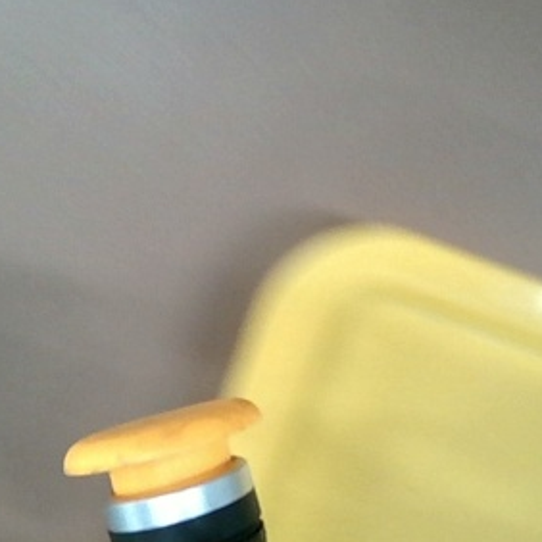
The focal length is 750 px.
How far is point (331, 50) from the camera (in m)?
0.23
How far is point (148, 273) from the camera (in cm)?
24.1
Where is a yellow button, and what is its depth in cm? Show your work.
Position in the image: (173, 450)
Edges: (154, 415), (174, 489)
Size in pixels = sqrt((174 - 154)^2 + (489 - 415)^2) = 77 px
True size ≈ 1.6 cm
Depth = focal length * true size / size in pixels = 750 * 1.6 / 77 = 15.6 cm
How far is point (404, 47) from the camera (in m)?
0.23
